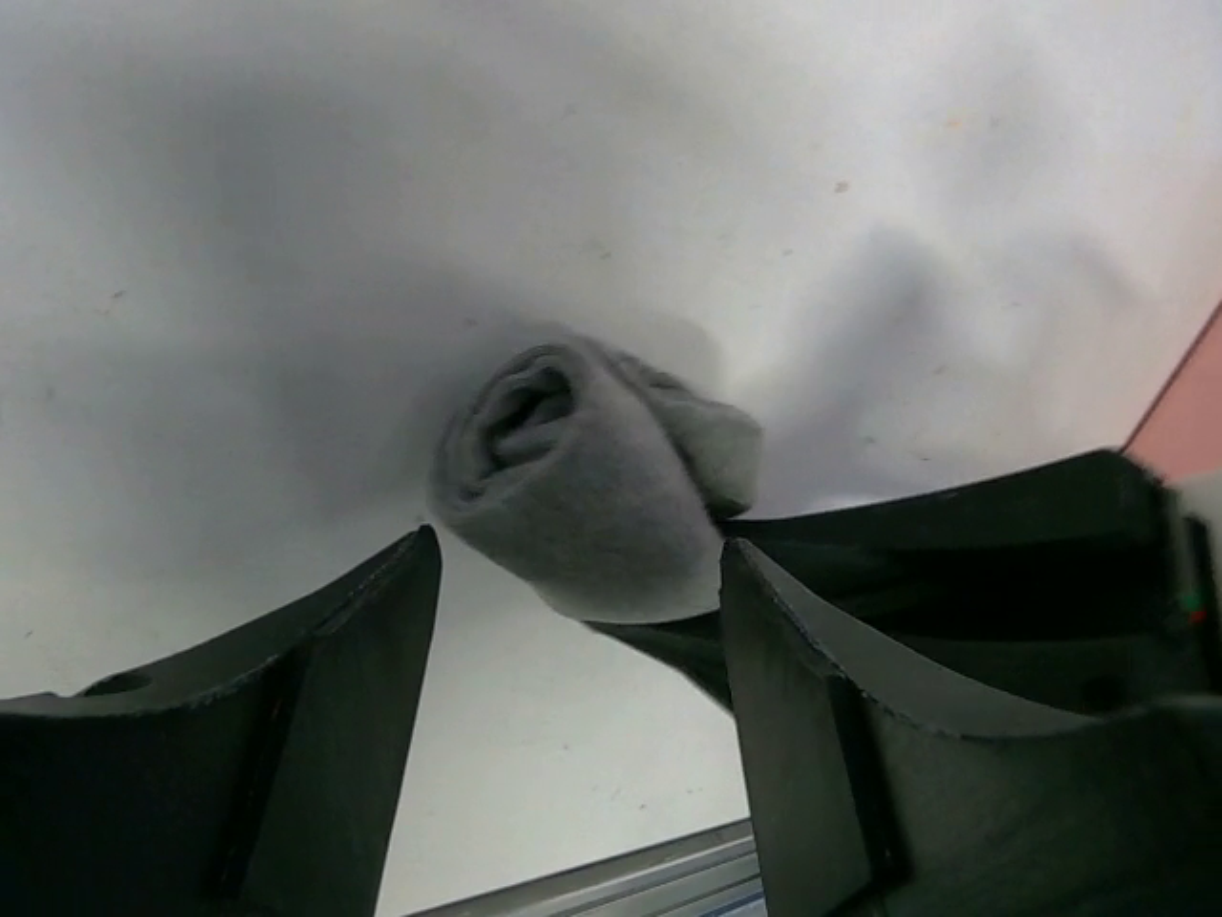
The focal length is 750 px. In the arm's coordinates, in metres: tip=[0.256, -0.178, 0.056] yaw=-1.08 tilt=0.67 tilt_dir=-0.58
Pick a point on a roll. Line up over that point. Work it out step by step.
Roll: at (594, 480)
Spot straight below the gripper: (563, 537)
Error right in the image ~ 0.005 m
Error up in the image ~ 0.014 m
Image right, in the arm's axes = (cos(yaw), sin(yaw)) = (cos(-1.08), sin(-1.08)) = (0.471, -0.882)
Image up, in the arm's axes = (-sin(yaw), cos(yaw)) = (0.882, 0.471)
Move = error right * image right + error up * image up = 0.005 * (0.471, -0.882) + 0.014 * (0.882, 0.471) = (0.015, 0.002) m
Target = tip + move = (0.256, -0.178) + (0.015, 0.002) = (0.271, -0.176) m
Distance to move = sqrt(0.015**2 + 0.002**2) = 0.015 m
Lined up already (within 0.02 m)? 0.015 < 0.02, so yes
